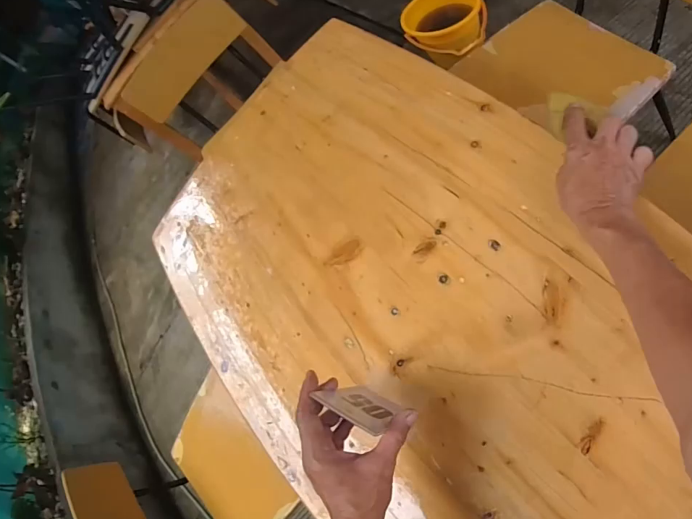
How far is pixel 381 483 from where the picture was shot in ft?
1.23

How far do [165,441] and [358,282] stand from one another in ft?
5.78

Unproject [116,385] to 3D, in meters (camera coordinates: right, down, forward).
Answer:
(-1.291, 0.587, 2.120)

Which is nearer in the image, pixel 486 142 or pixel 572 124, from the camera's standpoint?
pixel 572 124

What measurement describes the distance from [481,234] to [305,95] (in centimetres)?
46.2

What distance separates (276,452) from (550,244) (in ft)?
1.52

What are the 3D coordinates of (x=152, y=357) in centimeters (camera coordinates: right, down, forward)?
(-100.3, 43.1, 206.9)

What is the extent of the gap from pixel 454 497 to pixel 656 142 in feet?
4.11

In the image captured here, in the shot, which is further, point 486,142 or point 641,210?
point 486,142

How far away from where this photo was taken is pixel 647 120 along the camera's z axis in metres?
1.11

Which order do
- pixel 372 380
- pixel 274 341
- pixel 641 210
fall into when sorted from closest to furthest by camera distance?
pixel 641 210, pixel 372 380, pixel 274 341

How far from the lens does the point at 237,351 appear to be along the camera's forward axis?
68.4 cm

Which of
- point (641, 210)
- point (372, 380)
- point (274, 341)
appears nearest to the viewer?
point (641, 210)

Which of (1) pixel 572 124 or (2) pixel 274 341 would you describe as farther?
(2) pixel 274 341

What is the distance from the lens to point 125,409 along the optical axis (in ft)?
6.57

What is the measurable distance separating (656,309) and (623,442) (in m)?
0.18

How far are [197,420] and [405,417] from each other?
896mm

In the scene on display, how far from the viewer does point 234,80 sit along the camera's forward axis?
1.92m

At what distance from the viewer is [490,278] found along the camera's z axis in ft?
1.66

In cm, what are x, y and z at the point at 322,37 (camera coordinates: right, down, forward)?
(-7.7, -45.0, 83.6)

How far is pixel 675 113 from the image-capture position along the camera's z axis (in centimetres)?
108.3

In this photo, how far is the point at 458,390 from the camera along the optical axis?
484mm

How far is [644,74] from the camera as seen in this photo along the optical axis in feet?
2.75
